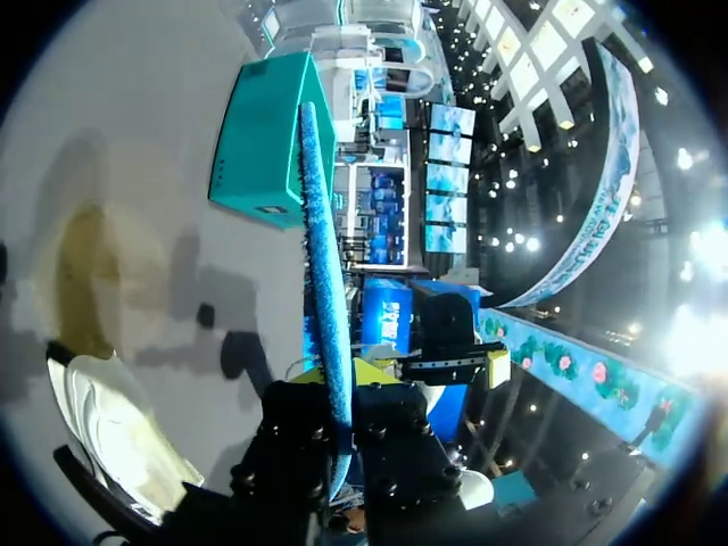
What's the as-the-crow-flies distance from the surface at (452, 222) to the surface at (379, 193)? Approximately 2.29 metres.
What's the as-the-crow-flies distance from the surface at (390, 309) to the surface at (367, 243)? Approximately 4.53 metres.
What's the as-the-crow-flies distance from the surface at (424, 214) to the surface at (154, 256)? Approximately 6.98 metres.
Which sits further from the lens, the surface at (154, 256) or the surface at (452, 222)? The surface at (452, 222), I'd say.
Estimate the camera's range to the surface at (379, 193). The depth is 6.60 metres.
Which of the two, the surface at (390, 309) or the surface at (367, 243), is further from the camera? It would be the surface at (367, 243).
